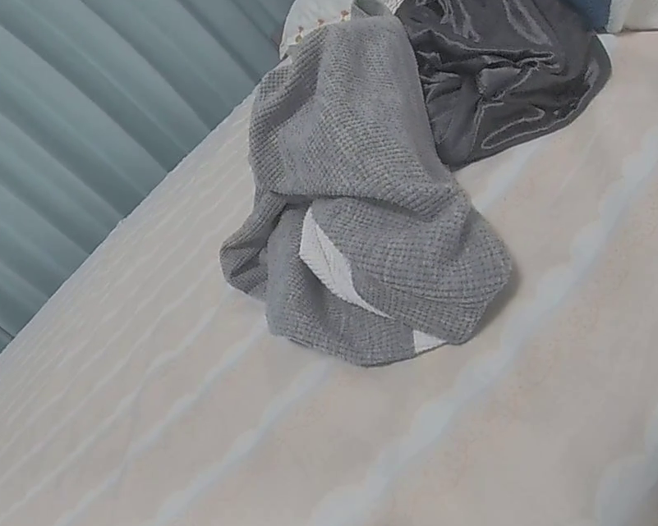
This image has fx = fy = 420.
what depth is the surface at 11,247 at Answer: Estimated at 1.107m.
what depth is the surface at 284,140 at Answer: Estimated at 0.263m.
what depth is the surface at 77,129 at Answer: Estimated at 1.131m.
what depth is the surface at 86,525 at Answer: Estimated at 0.229m.
what depth is the surface at 485,510 at Answer: Estimated at 0.143m.
what depth is the surface at 496,453 at Answer: Estimated at 0.158m.
